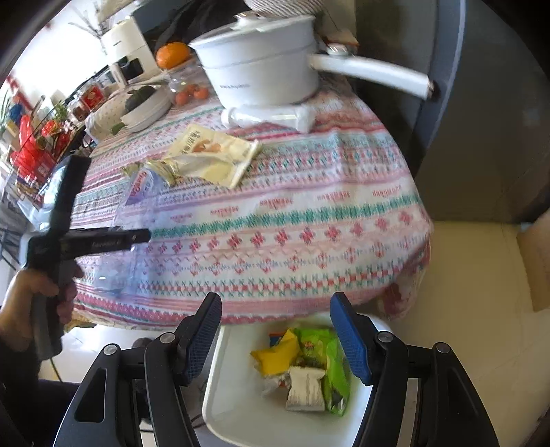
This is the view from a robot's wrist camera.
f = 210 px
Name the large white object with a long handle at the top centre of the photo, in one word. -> Pot
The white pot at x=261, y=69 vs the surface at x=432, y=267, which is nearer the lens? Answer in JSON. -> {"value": "white pot at x=261, y=69"}
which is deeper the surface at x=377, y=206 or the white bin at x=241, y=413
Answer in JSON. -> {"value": "white bin at x=241, y=413"}
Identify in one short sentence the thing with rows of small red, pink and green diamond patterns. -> It is a patterned tablecloth.
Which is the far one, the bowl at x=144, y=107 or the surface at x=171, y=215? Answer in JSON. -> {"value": "bowl at x=144, y=107"}
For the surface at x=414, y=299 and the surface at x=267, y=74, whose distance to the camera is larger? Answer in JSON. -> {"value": "surface at x=414, y=299"}
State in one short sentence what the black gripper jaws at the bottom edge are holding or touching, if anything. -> The gripper jaws are open and not holding anything.
